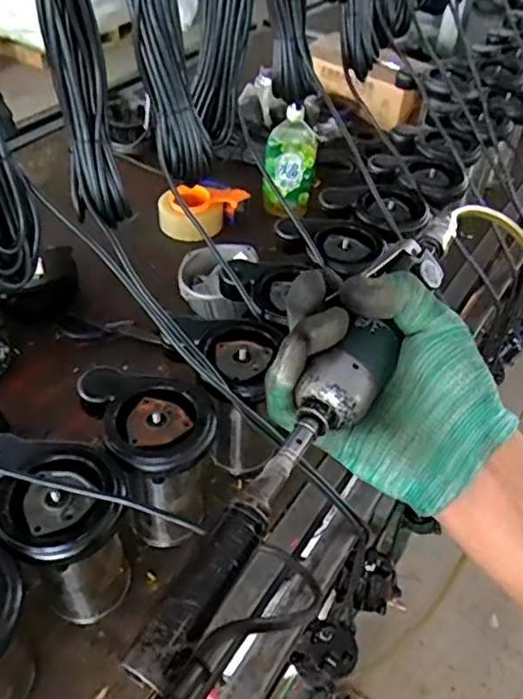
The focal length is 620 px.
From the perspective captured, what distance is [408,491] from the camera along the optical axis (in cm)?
31.9

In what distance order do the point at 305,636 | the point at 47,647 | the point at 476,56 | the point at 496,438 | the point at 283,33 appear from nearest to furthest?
1. the point at 496,438
2. the point at 47,647
3. the point at 283,33
4. the point at 305,636
5. the point at 476,56

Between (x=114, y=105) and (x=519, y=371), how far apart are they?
1248 mm

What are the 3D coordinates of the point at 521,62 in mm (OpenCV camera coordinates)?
(547, -601, 1297)

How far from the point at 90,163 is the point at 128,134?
30.71 inches

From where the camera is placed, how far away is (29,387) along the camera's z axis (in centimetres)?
90.0

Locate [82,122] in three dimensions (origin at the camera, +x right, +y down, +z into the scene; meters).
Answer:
(-0.170, -0.215, 0.585)

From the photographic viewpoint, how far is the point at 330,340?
314 millimetres

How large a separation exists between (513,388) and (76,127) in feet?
4.824

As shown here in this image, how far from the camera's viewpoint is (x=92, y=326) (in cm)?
97.3

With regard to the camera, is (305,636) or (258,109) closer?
(305,636)

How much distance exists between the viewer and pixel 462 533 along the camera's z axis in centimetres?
32.9

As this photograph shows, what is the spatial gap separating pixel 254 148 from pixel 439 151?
1.345ft

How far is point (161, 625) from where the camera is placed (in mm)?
231

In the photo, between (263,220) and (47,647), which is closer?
(47,647)

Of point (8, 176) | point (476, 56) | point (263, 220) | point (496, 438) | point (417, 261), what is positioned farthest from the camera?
point (476, 56)

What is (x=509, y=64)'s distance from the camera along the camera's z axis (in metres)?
1.278

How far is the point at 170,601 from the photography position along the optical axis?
237 mm

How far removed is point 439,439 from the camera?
31.4cm

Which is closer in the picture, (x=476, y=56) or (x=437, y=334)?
(x=437, y=334)

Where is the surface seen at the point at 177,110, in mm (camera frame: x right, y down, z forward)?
(-91, -261, 673)

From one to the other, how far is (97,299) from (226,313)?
218mm

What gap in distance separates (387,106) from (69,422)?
3.190ft
